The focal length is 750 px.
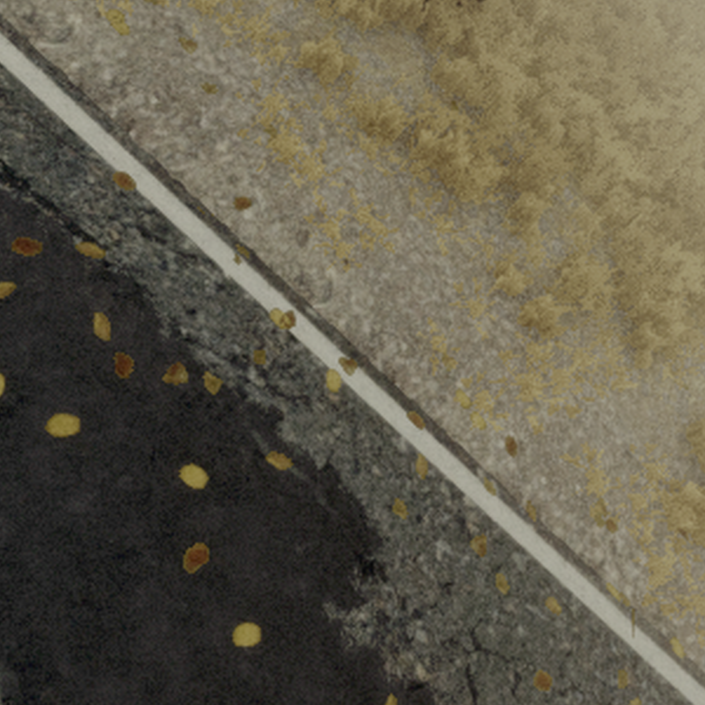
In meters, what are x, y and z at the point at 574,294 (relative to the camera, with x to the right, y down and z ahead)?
(1.95, -0.54, 6.43)

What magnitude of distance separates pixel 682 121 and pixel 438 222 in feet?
14.4

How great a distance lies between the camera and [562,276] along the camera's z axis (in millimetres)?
6433

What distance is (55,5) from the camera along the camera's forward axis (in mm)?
4958

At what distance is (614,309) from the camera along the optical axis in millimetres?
6992

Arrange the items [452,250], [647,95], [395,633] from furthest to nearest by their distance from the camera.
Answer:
[647,95] → [452,250] → [395,633]

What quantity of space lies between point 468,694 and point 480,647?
0.27 meters

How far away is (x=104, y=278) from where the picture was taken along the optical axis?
439 centimetres

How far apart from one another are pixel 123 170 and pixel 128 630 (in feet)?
8.50

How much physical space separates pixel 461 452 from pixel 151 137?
305 centimetres

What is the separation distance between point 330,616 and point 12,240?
2.69m

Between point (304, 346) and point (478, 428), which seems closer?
point (304, 346)

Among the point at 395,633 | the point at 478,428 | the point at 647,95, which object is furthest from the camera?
the point at 647,95

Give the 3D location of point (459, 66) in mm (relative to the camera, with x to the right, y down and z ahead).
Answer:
(1001, -2672, 6588)

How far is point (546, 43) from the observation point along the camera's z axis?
788cm

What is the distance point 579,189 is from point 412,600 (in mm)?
4610

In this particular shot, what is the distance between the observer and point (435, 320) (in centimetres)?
582

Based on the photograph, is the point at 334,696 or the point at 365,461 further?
the point at 365,461

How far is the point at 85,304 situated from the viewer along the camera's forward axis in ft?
14.1

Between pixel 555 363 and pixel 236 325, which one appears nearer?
pixel 236 325

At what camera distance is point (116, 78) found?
502cm

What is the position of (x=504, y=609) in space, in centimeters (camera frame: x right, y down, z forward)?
(99, 158, 508)

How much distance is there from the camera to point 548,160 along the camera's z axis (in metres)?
6.62
